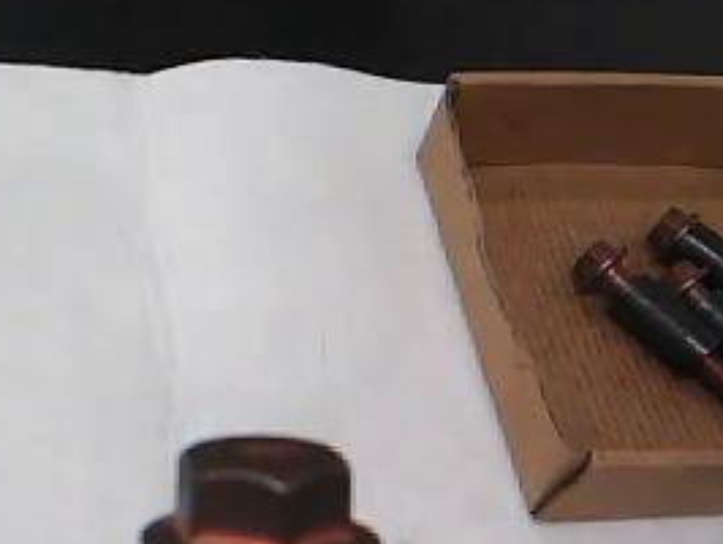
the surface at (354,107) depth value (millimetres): 497
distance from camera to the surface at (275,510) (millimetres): 105
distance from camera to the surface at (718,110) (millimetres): 513
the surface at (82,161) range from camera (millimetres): 447
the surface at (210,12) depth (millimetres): 514
